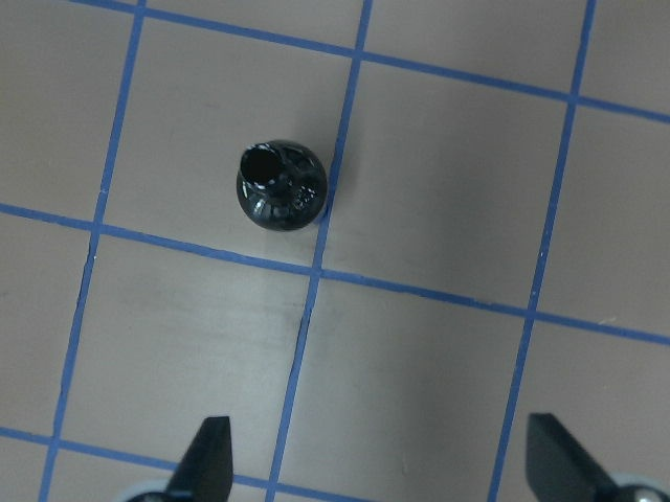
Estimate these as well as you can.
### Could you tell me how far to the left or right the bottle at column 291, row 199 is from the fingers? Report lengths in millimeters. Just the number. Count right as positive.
-47

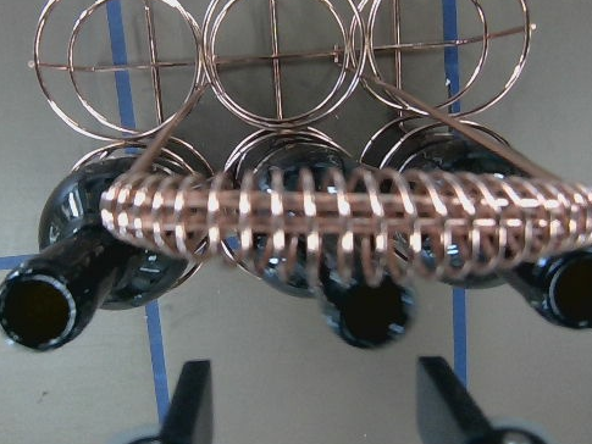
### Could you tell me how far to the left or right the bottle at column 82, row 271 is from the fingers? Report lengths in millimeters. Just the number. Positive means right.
-71

